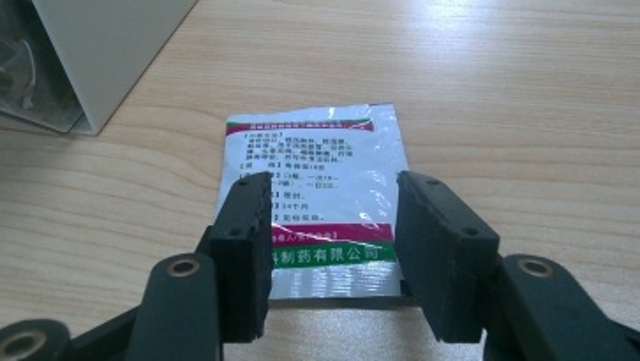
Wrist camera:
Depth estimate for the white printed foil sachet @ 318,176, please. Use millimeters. Around 139mm
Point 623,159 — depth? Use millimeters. Around 146mm
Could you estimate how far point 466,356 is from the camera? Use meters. Around 0.110m
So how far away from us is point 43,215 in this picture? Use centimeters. Around 14.5cm
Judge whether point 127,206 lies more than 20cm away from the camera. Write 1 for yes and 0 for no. 0
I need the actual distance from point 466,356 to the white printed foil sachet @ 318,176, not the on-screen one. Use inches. Around 2.9in
